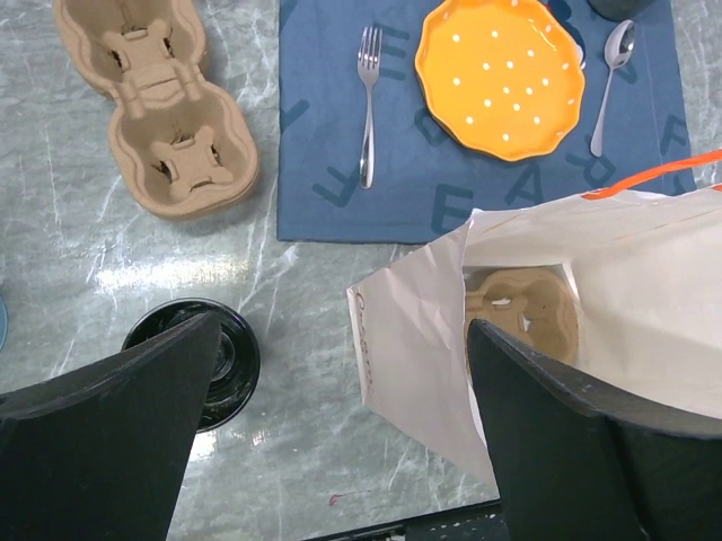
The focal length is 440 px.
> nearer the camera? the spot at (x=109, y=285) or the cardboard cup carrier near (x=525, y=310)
The spot at (x=109, y=285)
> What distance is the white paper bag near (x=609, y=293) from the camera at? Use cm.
38.4 cm
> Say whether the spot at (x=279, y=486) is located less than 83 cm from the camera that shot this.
Yes
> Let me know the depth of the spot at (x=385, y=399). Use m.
0.340 m
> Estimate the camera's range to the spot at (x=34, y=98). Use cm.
38.8 cm
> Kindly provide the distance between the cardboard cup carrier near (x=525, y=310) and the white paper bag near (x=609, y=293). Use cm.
8.8 cm
